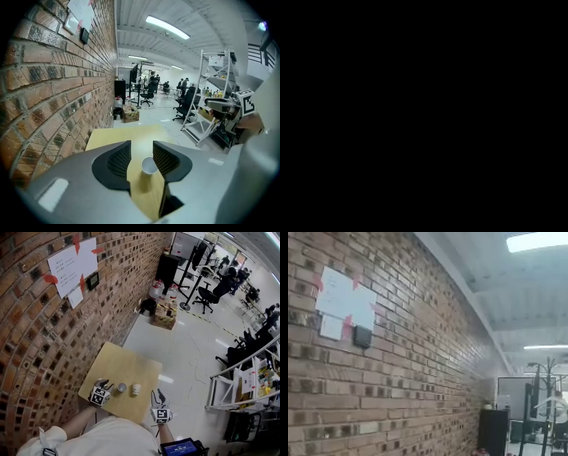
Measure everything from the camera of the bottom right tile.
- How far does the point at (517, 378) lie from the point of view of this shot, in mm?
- The depth is 3175 mm.
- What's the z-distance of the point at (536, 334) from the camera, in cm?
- Estimated at 367.7 cm.
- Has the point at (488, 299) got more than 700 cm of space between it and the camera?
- no
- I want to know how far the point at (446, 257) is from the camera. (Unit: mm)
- Somewhere near 1857 mm.
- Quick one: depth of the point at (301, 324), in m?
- It's about 0.514 m away.
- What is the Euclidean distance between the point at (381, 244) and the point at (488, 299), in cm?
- About 242.8 cm.
